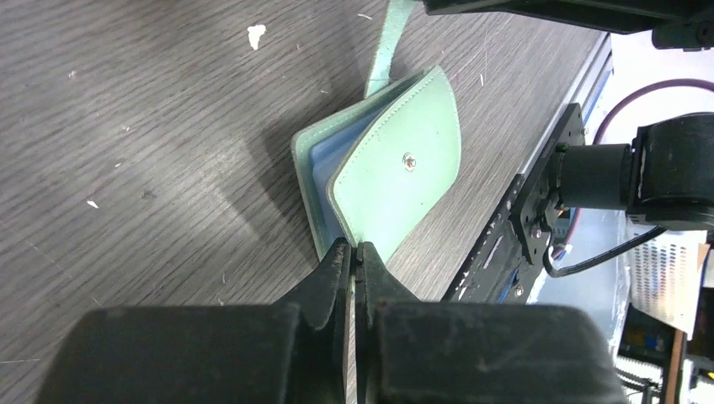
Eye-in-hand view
> Which one's nearer, the spot at pixel (196, 273) or the spot at pixel (285, 66)?
a: the spot at pixel (285, 66)
b: the spot at pixel (196, 273)
b
> What distance is there between the spot at pixel (616, 50) and the spot at pixel (109, 167)?
a: 67.3 centimetres
b: 31.5 centimetres
c: 307.7 centimetres
d: 143.9 centimetres
a
> How far apart, point to point, are the spot at pixel (285, 66) and the spot at pixel (151, 209)?
a: 3.5 centimetres
b: 7.6 centimetres
b
> What's the camera's distance to the spot at pixel (151, 209)?
a: 20.2 centimetres
b: 11.7 centimetres
b
> What's the distance to the spot at pixel (616, 50) from the camera position?
a: 166.6 centimetres
b: 54.1 centimetres
c: 95.0 centimetres
b
> what's the real distance the spot at pixel (334, 105) to the spot at pixel (123, 55)
a: 27.5 centimetres
b: 15.3 centimetres
c: 8.5 centimetres
c
> Can you see whether the spot at pixel (334, 105) or the spot at pixel (109, 167) is farther from the camera?
a: the spot at pixel (109, 167)
b: the spot at pixel (334, 105)
b
